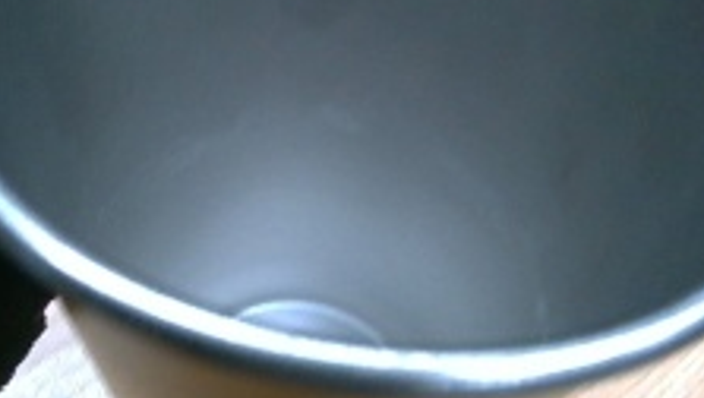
[request] For this image, determine the depth of the cup located at <352, 140>. Answer in cm. Answer in JSON.
[reply] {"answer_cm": 11.5}
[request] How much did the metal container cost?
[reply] The photo can't tell.
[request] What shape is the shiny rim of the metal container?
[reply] Curved, like part of a circle.
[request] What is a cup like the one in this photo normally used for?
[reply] It is normally used for holding drinks.
